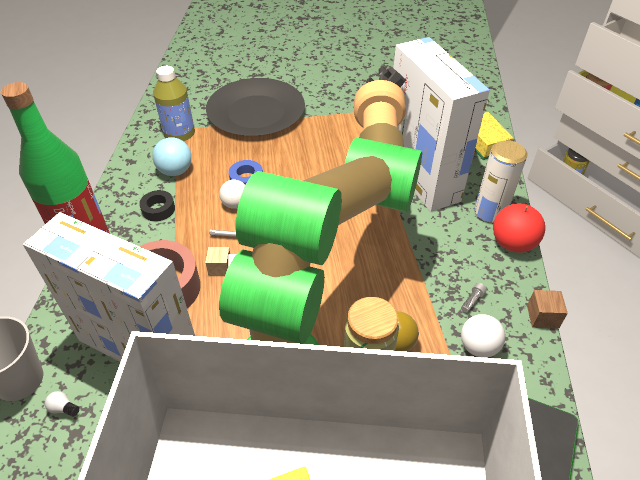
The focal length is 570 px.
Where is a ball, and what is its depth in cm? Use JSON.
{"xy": [231, 193], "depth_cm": 91.8}
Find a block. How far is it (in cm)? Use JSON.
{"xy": [547, 309], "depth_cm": 77.1}
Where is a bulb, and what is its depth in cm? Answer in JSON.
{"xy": [60, 404], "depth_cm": 69.6}
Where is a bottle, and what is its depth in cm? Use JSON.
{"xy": [173, 105], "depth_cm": 101.3}
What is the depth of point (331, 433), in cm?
69.0
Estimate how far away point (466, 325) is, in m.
0.75
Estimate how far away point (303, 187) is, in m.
0.58
